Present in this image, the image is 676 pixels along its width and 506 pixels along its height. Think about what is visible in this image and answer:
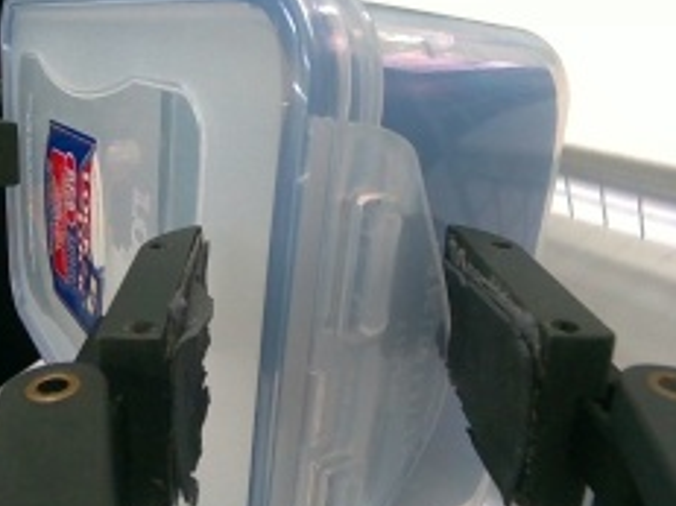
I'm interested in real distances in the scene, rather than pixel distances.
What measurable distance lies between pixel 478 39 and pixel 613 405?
0.065 meters

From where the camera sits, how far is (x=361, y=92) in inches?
3.36

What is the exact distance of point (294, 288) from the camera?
3.46 inches

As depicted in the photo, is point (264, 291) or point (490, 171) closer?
point (264, 291)

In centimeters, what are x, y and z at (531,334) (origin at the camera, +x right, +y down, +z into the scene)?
(2.2, 1.0, 7.8)

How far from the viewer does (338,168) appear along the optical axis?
86 mm

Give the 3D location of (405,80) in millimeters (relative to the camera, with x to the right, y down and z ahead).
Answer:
(10, -26, 97)

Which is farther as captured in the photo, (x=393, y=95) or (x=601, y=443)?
(x=393, y=95)

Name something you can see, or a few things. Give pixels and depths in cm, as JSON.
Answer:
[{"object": "container", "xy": [238, 97], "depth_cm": 9.5}]

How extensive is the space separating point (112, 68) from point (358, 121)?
0.104 meters

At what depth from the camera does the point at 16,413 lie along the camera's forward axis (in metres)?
0.058

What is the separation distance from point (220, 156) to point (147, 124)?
0.051 metres

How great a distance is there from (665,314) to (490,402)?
12.90 inches

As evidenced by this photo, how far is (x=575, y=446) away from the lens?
78 mm

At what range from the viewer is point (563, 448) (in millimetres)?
77

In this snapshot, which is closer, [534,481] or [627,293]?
[534,481]

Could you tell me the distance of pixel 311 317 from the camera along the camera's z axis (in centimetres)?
9.0

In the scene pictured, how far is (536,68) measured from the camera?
11.6cm
